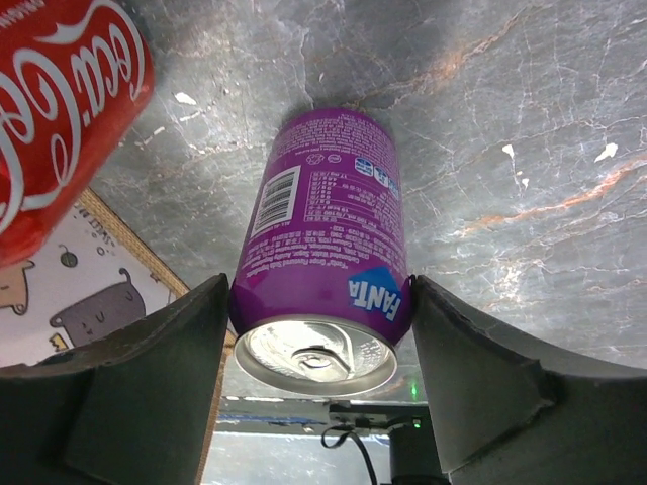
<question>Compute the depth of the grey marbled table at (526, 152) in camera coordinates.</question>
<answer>19.6 centimeters</answer>
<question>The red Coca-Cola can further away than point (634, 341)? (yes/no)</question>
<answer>no</answer>
